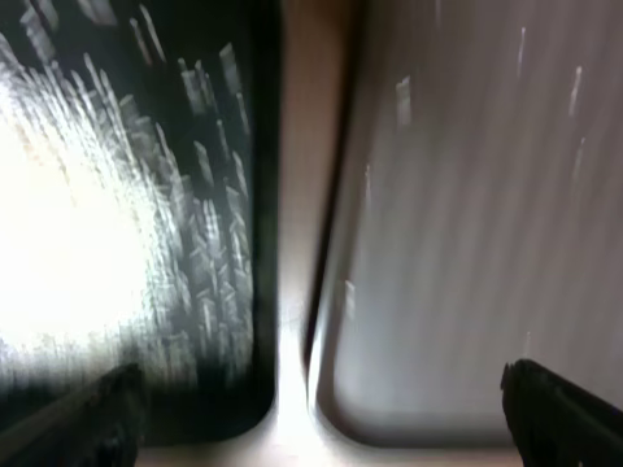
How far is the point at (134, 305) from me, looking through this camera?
It's 8 in away.
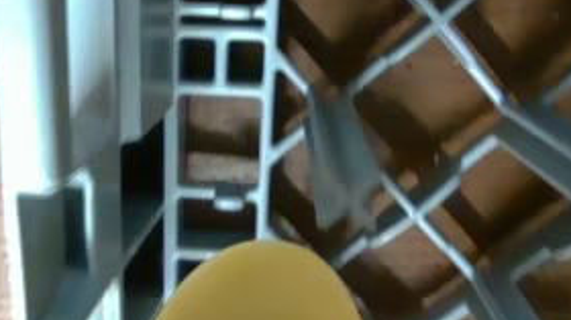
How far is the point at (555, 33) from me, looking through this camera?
It's 8 in away.
